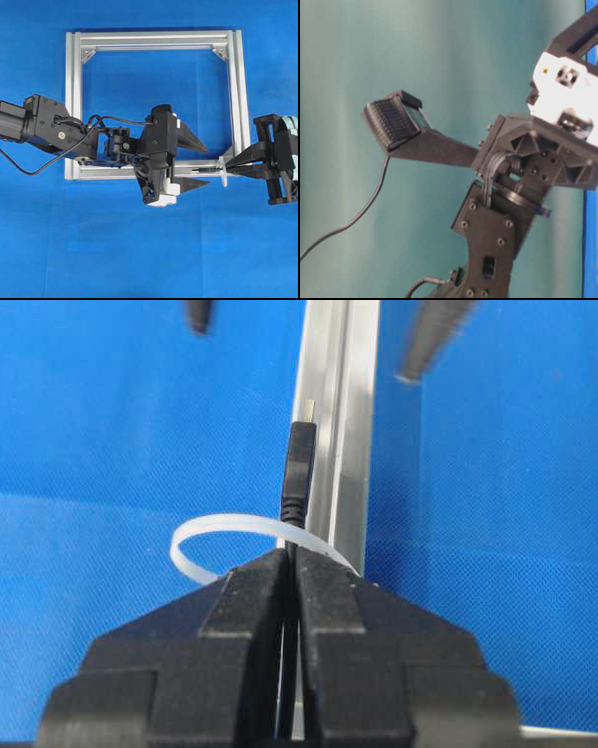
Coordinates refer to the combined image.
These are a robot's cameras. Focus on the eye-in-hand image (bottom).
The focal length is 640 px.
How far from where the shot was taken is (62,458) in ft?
0.818

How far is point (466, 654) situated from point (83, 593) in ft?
0.554

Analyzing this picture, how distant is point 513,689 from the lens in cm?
21.0

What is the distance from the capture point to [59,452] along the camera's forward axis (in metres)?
0.250

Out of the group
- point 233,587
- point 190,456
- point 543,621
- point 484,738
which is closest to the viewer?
point 484,738

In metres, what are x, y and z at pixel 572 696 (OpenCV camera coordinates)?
(0.091, 0.057, 0.210)

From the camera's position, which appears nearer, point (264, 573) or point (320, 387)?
point (264, 573)

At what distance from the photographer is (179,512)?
23.9 centimetres

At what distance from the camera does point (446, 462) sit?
0.251 metres

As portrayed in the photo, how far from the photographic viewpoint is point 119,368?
0.270 meters

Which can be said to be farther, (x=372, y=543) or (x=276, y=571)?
(x=372, y=543)

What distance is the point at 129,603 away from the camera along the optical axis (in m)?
0.222

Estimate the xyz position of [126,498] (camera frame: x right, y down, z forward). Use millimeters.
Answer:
(-65, -9, 241)

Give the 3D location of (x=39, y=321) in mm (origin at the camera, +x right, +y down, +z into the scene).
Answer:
(-115, -89, 282)

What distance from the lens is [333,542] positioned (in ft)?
0.680

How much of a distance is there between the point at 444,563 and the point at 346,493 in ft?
0.156

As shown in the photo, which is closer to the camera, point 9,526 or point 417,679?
point 417,679

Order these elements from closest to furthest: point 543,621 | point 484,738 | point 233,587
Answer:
point 484,738, point 233,587, point 543,621

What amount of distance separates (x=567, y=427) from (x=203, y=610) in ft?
0.673

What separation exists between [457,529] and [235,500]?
84mm

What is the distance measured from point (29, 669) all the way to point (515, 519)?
181 mm

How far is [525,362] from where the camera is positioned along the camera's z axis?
0.904 ft

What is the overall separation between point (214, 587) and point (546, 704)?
13.9 centimetres
